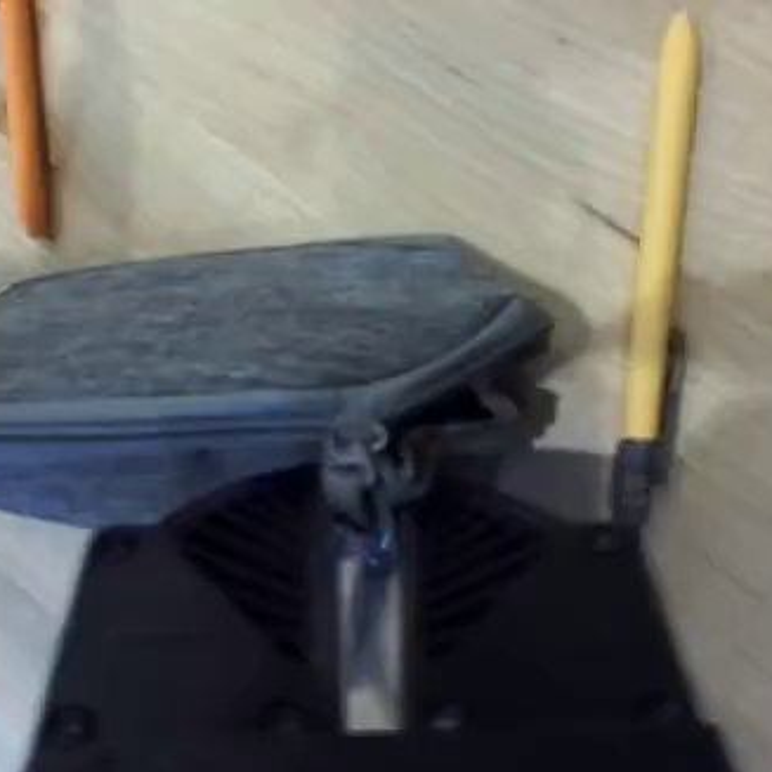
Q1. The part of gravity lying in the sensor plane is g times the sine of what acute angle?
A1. Around 19°.

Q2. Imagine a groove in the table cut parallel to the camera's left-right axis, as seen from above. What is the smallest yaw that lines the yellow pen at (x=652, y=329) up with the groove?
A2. Around 85°.

